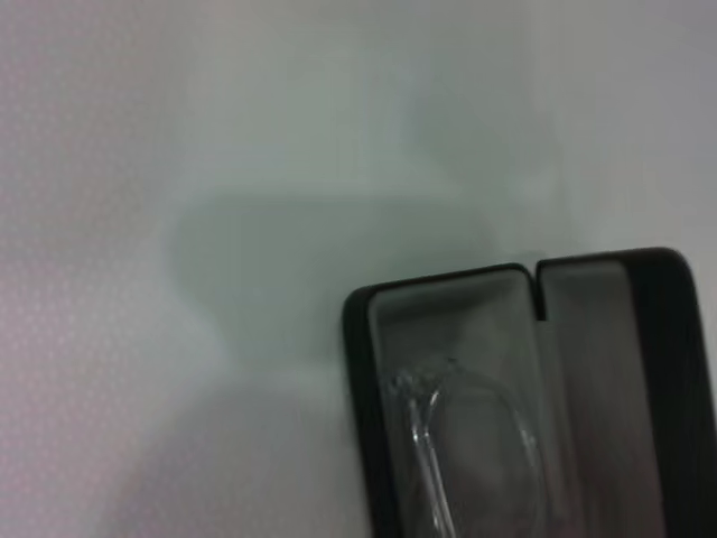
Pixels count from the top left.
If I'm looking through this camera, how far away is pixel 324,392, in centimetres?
I'd say 19.1 centimetres.
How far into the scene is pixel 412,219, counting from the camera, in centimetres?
It's roughly 20.7 centimetres from the lens.
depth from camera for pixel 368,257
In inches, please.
It's about 7.9 inches away.
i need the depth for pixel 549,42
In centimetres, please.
23.9 centimetres, roughly.
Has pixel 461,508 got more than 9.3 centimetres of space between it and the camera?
Yes
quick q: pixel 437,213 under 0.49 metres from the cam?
Yes
